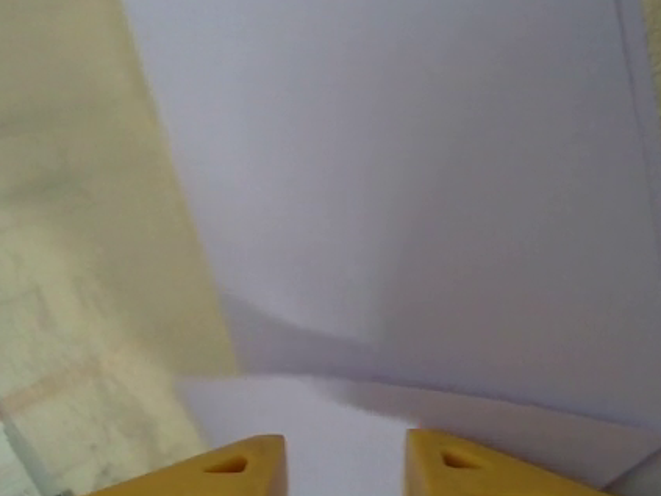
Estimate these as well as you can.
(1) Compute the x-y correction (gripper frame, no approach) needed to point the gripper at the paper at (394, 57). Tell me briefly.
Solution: Shift 6 millimetres to the right and 57 millimetres up.
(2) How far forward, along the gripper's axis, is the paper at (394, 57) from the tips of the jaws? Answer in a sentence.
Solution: The along-axis distance from the fingertips to the paper at (394, 57) works out to 15 millimetres.
